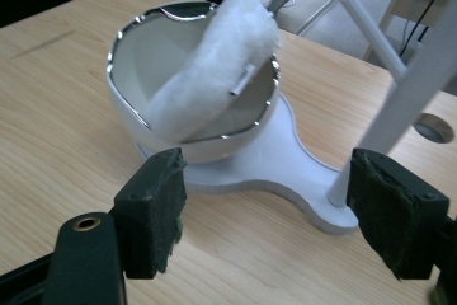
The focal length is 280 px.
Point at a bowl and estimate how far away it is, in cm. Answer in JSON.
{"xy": [156, 41], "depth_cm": 22.5}
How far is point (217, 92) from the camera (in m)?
0.15
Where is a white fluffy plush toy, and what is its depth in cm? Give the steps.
Position in the image: (198, 92)
Edges: (193, 54), (240, 88)
Size in the image = √((240 − 193)² + (88 − 54)²) = 58 px
True size ≈ 3.2 cm
Depth = focal length × true size ÷ size in the image = 280 × 3.2 ÷ 58 = 15.4 cm
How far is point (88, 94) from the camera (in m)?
0.31
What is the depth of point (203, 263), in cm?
21.0
